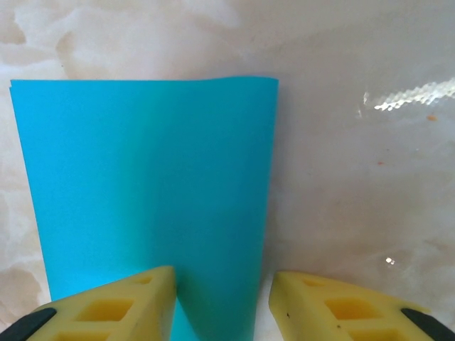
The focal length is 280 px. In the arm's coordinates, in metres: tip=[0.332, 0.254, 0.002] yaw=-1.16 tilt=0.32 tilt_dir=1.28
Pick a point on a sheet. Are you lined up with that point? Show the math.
Sheet: at (142, 178)
Where the gripper would land: (229, 279)
Offset right in the picture ≈ -0.029 m
Offset up in the picture ≈ 0.033 m
Picture right, in the arm's axes = (cos(yaw), sin(yaw)) = (cos(-1.16), sin(-1.16)) = (0.399, -0.917)
Picture up, in the arm's axes = (-sin(yaw), cos(yaw)) = (0.917, 0.399)
Move = offset right · picture right + offset up · picture up = -0.029 · (0.399, -0.917) + 0.033 · (0.917, 0.399) = (0.019, 0.040) m
Target = tip + move = (0.332, 0.254) + (0.019, 0.040) = (0.351, 0.294) m
Length of the move = √(0.019² + 0.040²) = 0.044 m
Lined up (within 0.02 m)? 0.044 ≥ 0.02, so no
